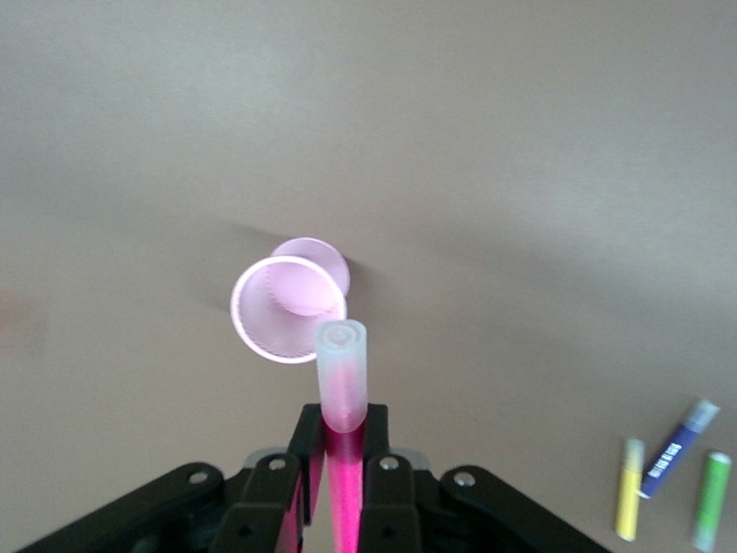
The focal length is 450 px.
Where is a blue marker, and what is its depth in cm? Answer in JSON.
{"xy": [705, 409], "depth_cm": 47.7}
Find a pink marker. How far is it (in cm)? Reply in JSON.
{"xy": [341, 339], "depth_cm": 13.2}
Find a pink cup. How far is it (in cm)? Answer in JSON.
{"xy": [293, 290], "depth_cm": 44.6}
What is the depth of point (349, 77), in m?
0.397
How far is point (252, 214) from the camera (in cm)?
43.1
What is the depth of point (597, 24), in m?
0.383
